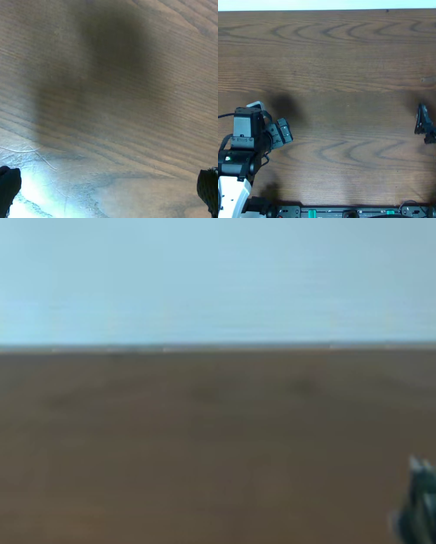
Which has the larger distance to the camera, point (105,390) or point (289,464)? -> point (105,390)
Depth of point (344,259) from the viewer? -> 577 mm
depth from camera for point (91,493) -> 413 mm
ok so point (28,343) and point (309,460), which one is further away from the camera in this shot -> point (28,343)
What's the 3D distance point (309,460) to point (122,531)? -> 158 mm
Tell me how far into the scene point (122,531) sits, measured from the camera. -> 384 mm
